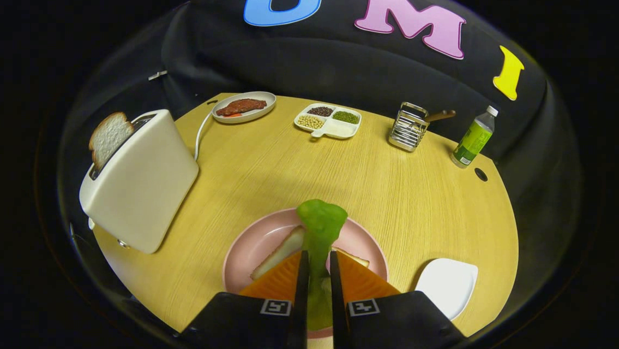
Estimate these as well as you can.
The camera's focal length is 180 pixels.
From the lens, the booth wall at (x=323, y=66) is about 495 mm away.
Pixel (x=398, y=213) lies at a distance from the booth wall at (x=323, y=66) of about 549 mm.
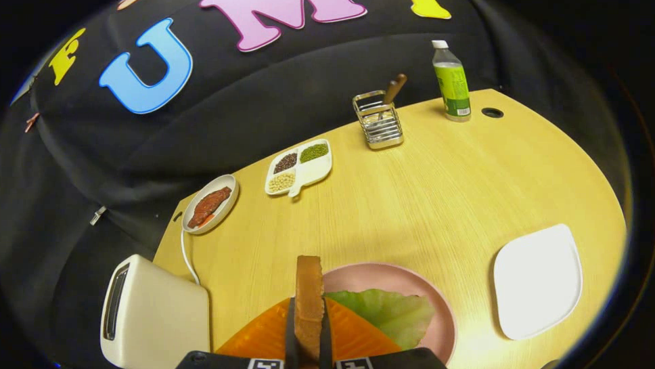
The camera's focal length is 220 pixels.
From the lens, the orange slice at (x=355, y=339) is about 81 mm away.
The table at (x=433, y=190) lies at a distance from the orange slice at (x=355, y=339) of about 276 mm.
